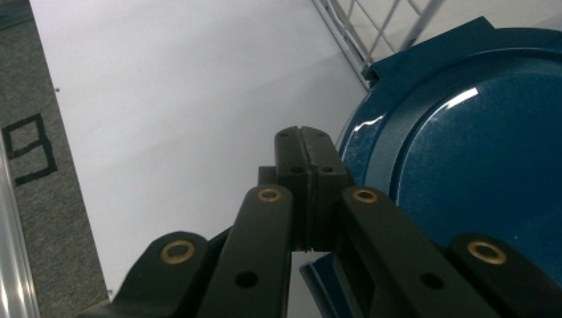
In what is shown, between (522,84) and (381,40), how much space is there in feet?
0.28

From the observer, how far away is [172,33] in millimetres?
185

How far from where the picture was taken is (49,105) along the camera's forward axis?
0.79 metres

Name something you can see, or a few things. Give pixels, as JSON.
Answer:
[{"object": "lid", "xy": [477, 164]}]

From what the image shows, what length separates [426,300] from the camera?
4.7 cm

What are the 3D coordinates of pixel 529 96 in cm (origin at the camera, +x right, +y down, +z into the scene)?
(9.1, -2.3, 10.5)

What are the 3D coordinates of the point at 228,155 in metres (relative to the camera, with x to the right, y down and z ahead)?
(-0.030, -0.002, 0.162)

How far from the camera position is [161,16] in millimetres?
188

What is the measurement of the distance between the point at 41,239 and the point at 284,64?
81.8 cm

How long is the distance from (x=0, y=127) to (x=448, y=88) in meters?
1.05

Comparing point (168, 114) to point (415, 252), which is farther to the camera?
point (168, 114)

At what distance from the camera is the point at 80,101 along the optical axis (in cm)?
17.4

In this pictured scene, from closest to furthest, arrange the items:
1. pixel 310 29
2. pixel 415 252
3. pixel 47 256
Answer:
pixel 415 252, pixel 310 29, pixel 47 256

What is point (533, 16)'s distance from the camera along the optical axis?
0.575 feet

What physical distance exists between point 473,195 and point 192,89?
6.01 inches

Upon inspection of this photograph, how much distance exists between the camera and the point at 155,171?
0.532 feet

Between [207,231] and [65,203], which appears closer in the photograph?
[207,231]

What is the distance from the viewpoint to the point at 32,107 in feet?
2.57
